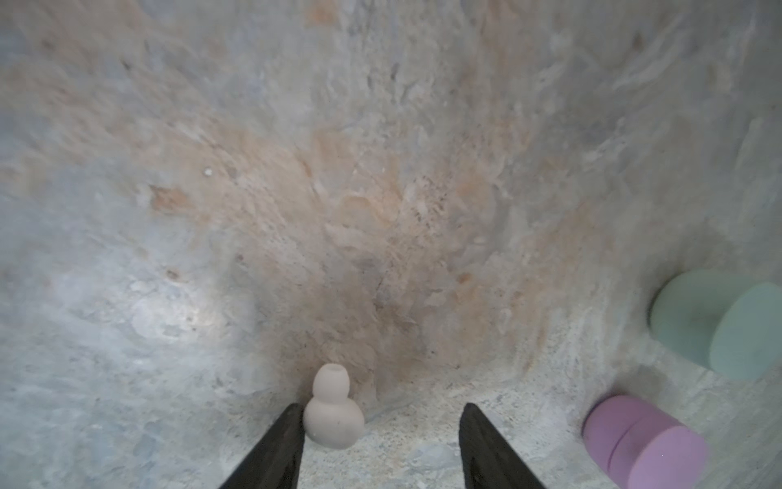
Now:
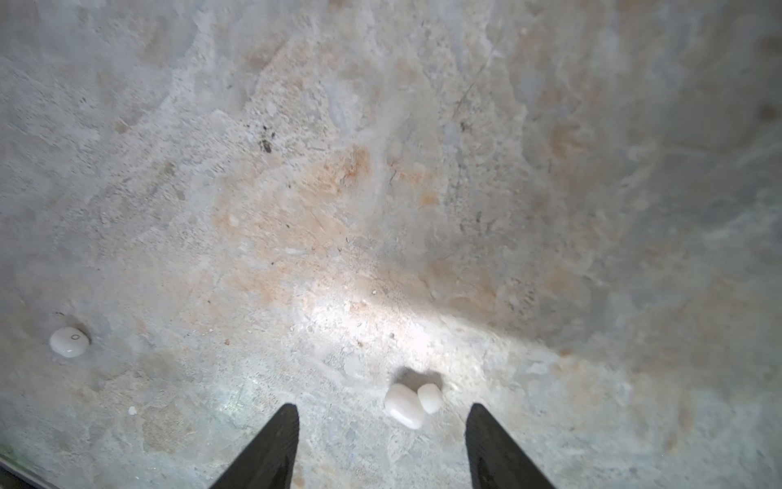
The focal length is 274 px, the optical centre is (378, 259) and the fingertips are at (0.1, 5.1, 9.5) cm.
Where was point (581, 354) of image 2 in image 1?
[478, 279]
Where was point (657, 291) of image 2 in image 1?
[545, 209]
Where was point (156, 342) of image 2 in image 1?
out of view
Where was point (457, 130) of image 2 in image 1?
out of view
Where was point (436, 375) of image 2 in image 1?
[310, 319]
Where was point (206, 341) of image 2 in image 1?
out of view
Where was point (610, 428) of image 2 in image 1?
[489, 359]
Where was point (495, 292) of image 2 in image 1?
[402, 194]
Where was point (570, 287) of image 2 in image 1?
[479, 197]
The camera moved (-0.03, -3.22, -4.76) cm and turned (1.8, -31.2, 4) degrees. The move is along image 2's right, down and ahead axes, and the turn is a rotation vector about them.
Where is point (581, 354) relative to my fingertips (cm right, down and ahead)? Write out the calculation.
In image 1: (478, 279)
Lens distortion: small
Without the rotation = (478, 279) rotated by (-1.8, 31.2, -4) degrees = (723, 282)
Disparity in x = 723 − 581 = 142 px
Pixels from centre = 723 − 378 = 345 px
Depth = (focal length × move right − pixels from centre × move ahead) ÷ disparity = (274 × (-0.03) − 345 × (-4.76)) ÷ 142 = (-8.22 − (-1642.2)) ÷ 142 = 1633.98 ÷ 142 = 11.5 cm
Right of the camera ≈ 8.6 cm
Down from the camera ≈ 3.7 cm
Offset = (right, down, depth) − fingertips = (8.6, 3.7, 11.5) − (0.1, 5.1, 9.5) = (8.5, -1.4, 2.0) cm
Between the fingers? no
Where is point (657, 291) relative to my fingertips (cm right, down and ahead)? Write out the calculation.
In image 1: (545, 209)
Lens distortion: small
Without the rotation = (545, 209) rotated by (-1.8, 31.2, -4) degrees = (891, 151)
Disparity in x = 891 − 657 = 234 px
Pixels from centre = 891 − 378 = 513 px
Depth = (focal length × move right − pixels from centre × move ahead) ÷ disparity = (274 × (-0.03) − 513 × (-4.76)) ÷ 234 = (-8.22 − (-2441.88)) ÷ 234 = 2433.66 ÷ 234 = 10.4 cm
Right of the camera = (x − centre x) × depth ÷ focal length = (657 − 378) × 10.4 ÷ 274 = 10.6 cm
Down from the camera = (y − centre y) × depth ÷ focal length = (291 − 259) × 10.4 ÷ 274 = 1.2 cm
Offset = (right, down, depth) − fingertips = (10.6, 1.2, 10.4) − (0.1, 5.1, 9.5) = (10.5, -3.9, 0.9) cm
Between the fingers? no
